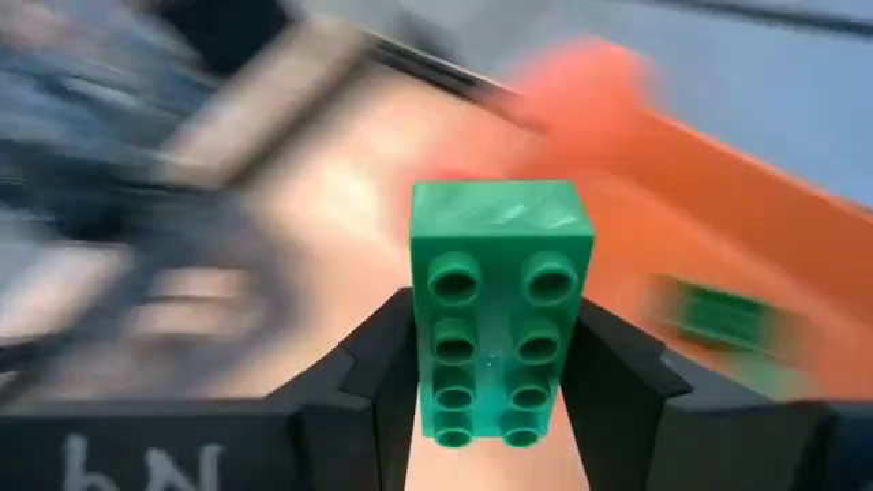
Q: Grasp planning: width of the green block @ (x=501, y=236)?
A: Roughly 3.0 centimeters
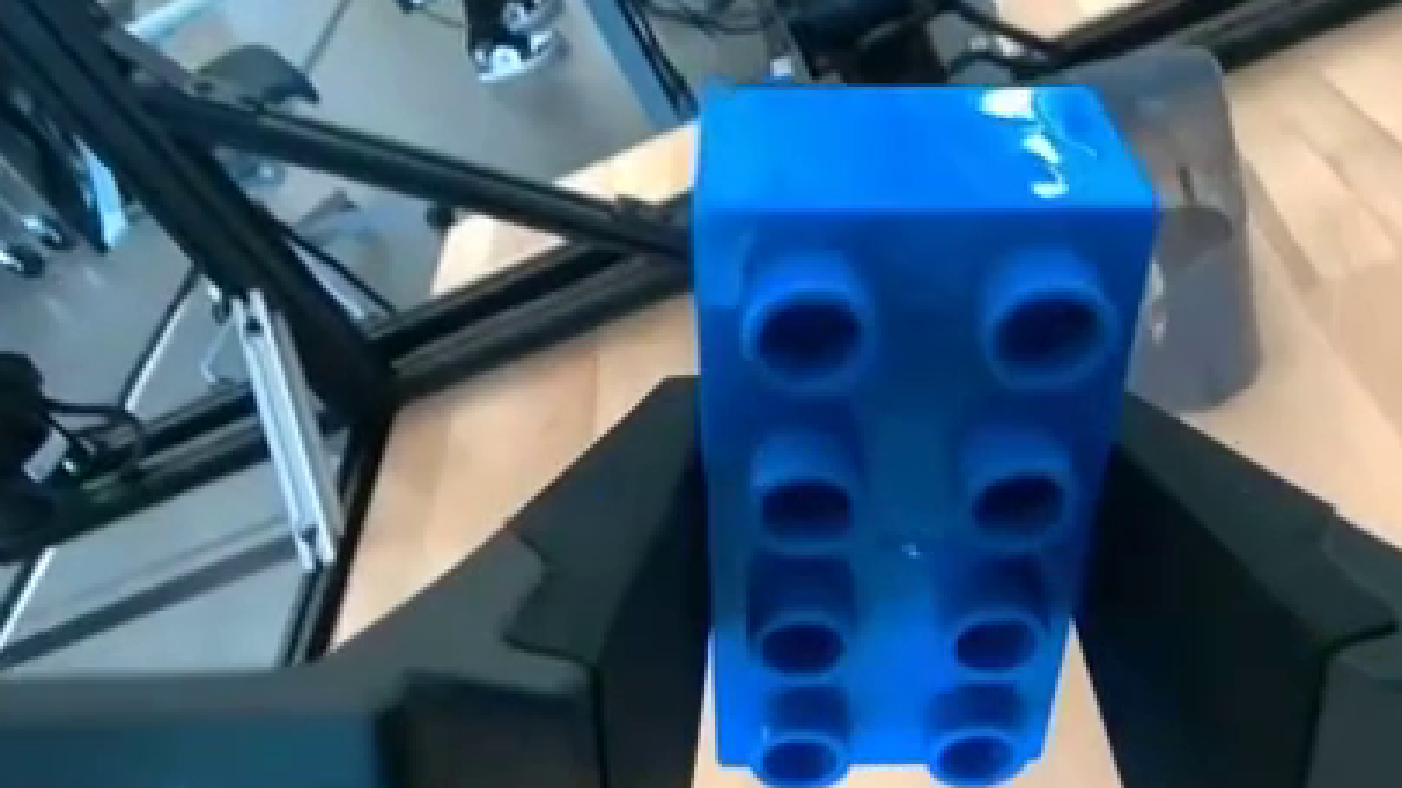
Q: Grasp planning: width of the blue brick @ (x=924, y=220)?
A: Roughly 3.0 centimeters
